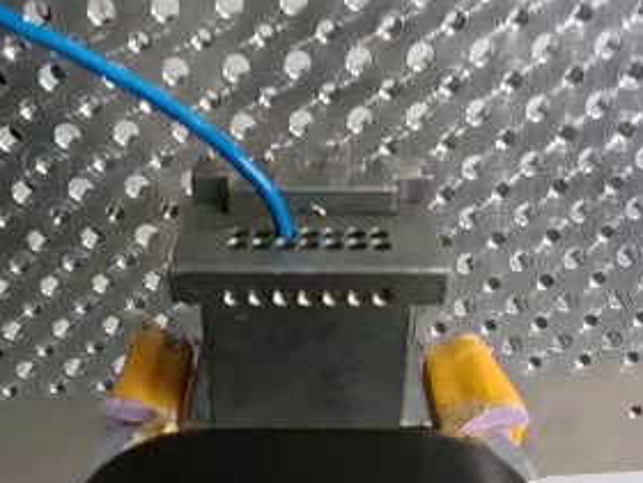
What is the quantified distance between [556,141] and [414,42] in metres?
0.062

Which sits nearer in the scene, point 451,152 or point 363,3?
point 363,3

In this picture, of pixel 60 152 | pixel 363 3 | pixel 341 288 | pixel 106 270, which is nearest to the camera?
pixel 341 288

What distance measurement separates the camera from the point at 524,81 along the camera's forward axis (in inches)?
9.19

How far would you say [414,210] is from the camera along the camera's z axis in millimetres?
140

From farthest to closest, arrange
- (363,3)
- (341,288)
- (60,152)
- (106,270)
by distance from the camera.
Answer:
1. (106,270)
2. (60,152)
3. (363,3)
4. (341,288)

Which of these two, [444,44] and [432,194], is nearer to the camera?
[444,44]

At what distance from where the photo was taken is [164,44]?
223 mm

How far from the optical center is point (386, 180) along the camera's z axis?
13.5 centimetres

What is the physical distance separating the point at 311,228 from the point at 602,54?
0.148 m

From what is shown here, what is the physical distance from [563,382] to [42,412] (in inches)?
8.84

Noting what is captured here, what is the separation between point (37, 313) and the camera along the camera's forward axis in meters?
0.272

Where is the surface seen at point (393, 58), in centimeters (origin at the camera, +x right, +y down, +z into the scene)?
(2.4, -6.0, 22.8)

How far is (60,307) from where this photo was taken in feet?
0.887

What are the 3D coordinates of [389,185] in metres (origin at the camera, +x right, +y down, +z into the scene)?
(0.013, -0.011, 0.134)

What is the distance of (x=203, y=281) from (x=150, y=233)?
0.147 metres

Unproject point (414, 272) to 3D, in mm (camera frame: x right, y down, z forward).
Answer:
(17, 6, 128)

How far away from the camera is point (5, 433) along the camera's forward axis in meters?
0.302

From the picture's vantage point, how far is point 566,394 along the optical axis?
0.301 metres

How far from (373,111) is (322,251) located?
12.1 cm

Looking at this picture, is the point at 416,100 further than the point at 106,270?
No

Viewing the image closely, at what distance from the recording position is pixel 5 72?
0.226 m

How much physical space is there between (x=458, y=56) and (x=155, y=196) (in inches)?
4.54
